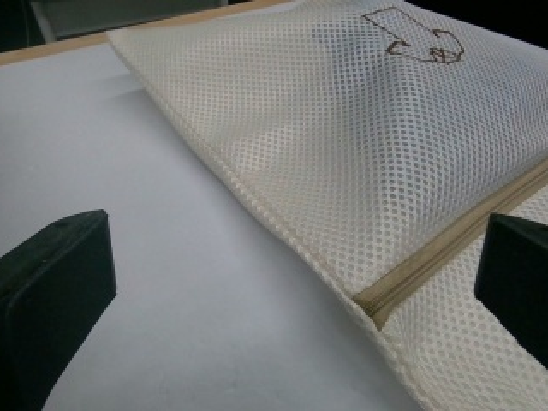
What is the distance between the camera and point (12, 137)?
~27.2 centimetres.
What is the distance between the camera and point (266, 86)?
~27.5 centimetres.
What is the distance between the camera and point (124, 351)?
~16.4 centimetres.
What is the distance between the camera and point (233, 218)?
~22.4 centimetres.
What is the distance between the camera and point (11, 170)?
~24.6 centimetres.
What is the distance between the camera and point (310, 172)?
~23.9 centimetres.
